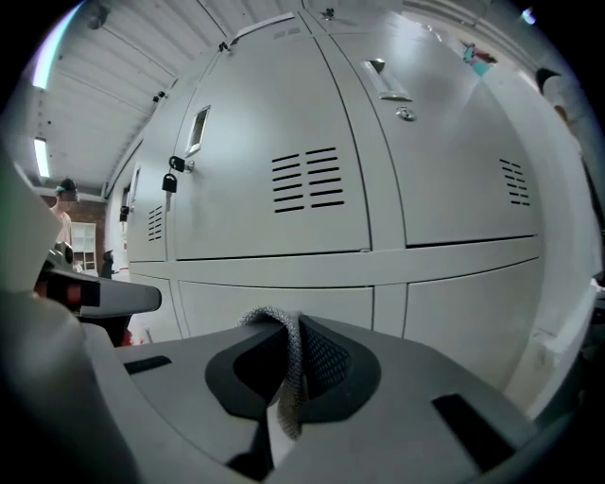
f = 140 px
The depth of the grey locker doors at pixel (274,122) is 0.136 metres.
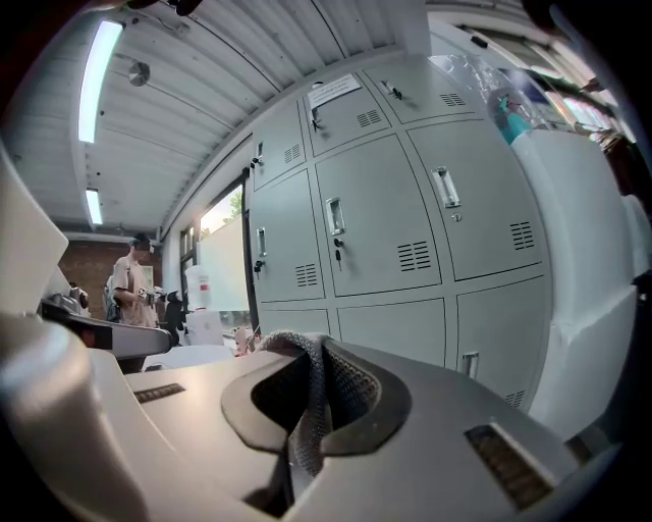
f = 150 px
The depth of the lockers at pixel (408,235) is 0.331 metres.
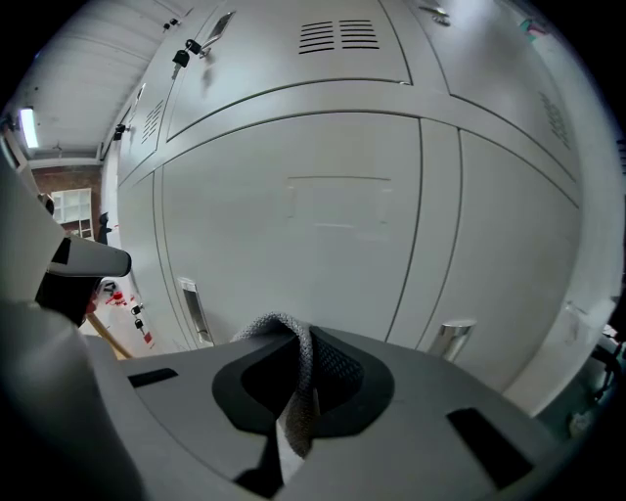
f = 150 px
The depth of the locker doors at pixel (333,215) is 0.092 metres.
